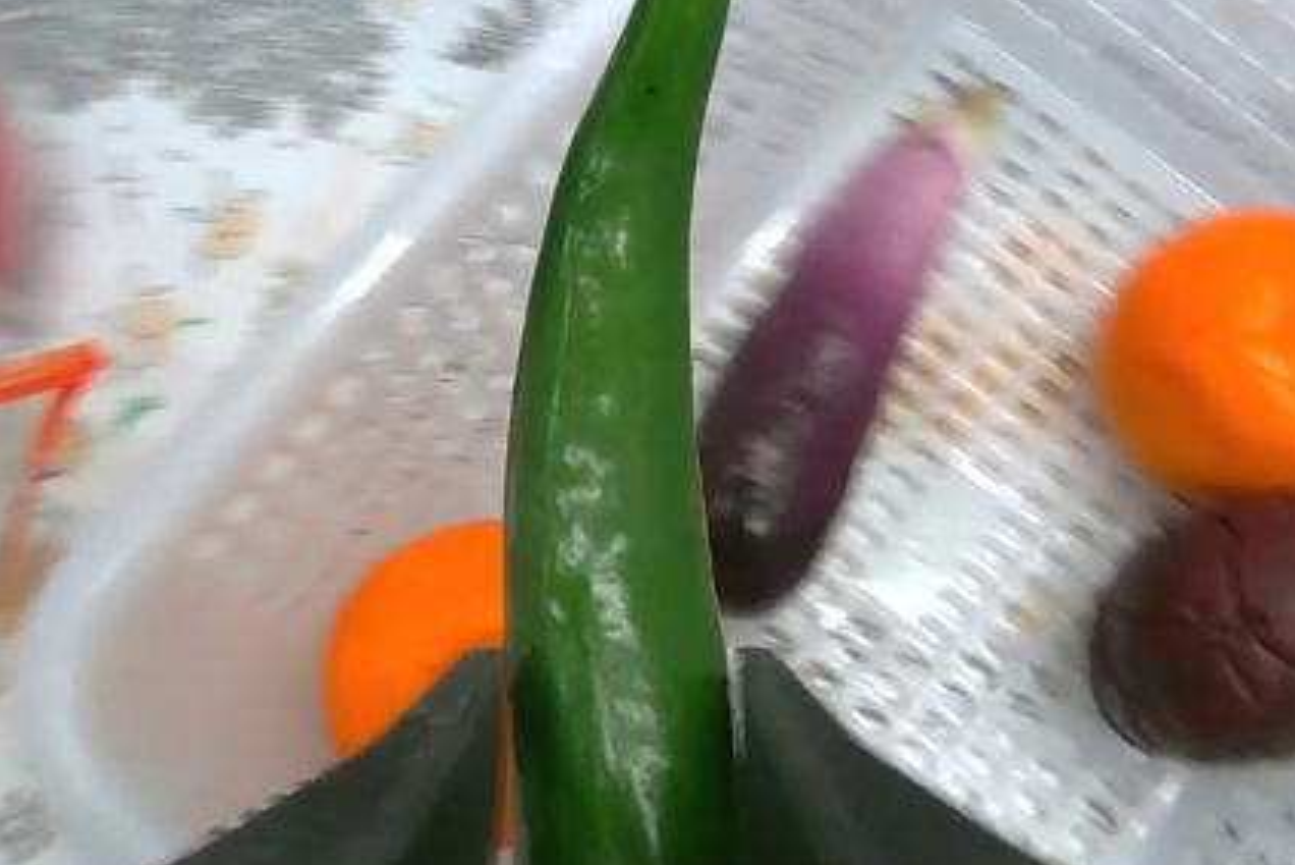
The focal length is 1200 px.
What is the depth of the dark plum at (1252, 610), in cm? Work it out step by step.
Physical span ≈ 6.0 cm
Opposite edges: (1252, 496), (1252, 759)
Apparent span = 759 − 496 = 263 px
Distance = focal length × physical span ÷ apparent span = 1200 × 6.0 ÷ 263 = 27.4 cm
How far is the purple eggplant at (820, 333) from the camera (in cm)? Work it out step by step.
Physical span ≈ 3.4 cm
Opposite edges: (762, 310), (893, 362)
Apparent span = √((893 − 762)² + (362 − 310)²) = 141 px
Distance = focal length × physical span ÷ apparent span = 1200 × 3.4 ÷ 141 = 28.9 cm
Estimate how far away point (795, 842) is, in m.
0.10
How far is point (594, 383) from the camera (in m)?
0.15
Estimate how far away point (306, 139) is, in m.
0.35
